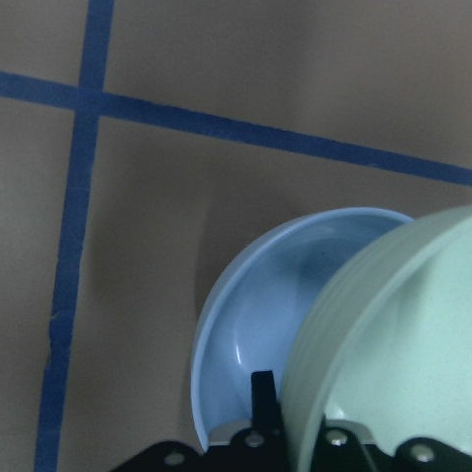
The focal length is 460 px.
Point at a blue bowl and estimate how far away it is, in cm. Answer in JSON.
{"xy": [257, 304], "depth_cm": 22.1}
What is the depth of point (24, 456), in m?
0.211
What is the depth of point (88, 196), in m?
0.200
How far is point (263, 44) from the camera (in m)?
0.214
